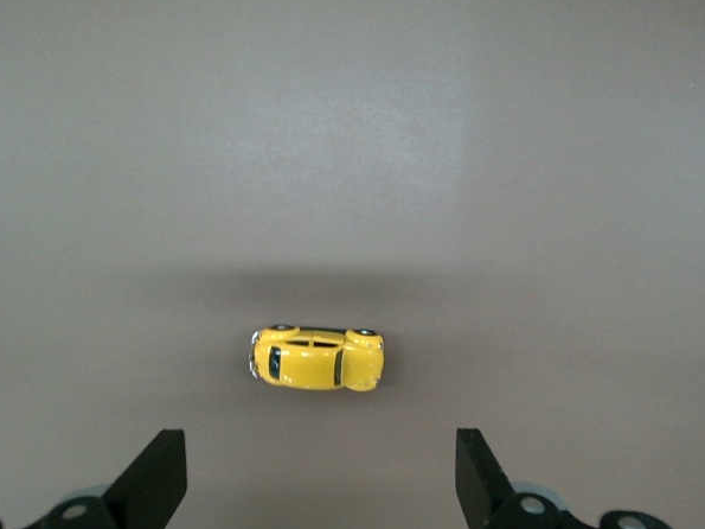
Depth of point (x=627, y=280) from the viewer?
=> 395 mm
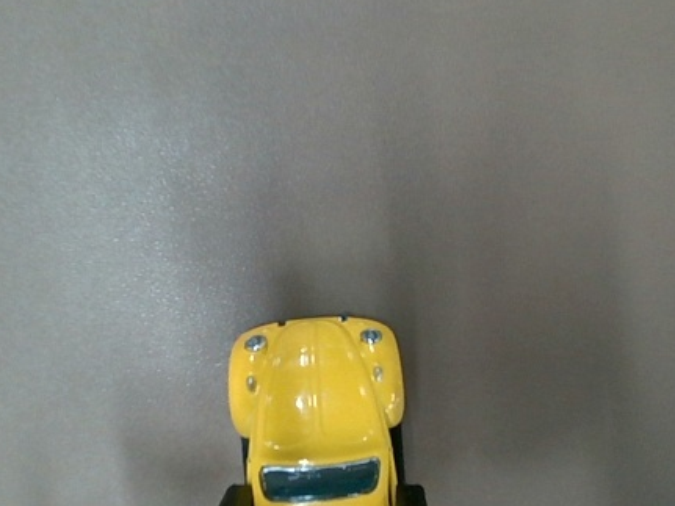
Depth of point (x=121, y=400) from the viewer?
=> 176 mm
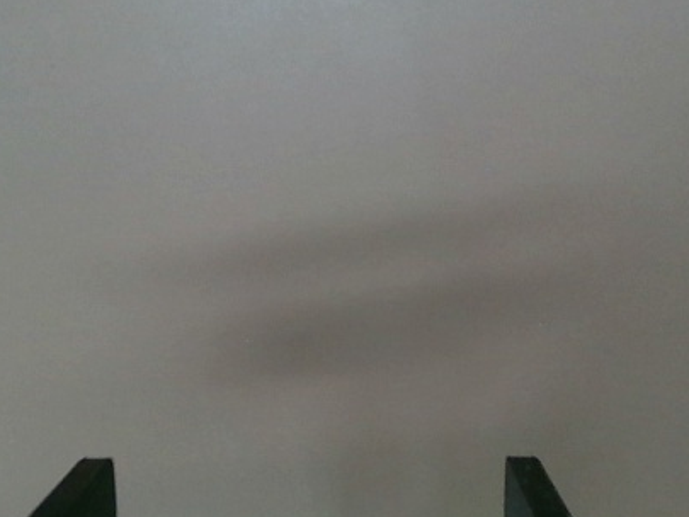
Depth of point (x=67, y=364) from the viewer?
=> 674 mm
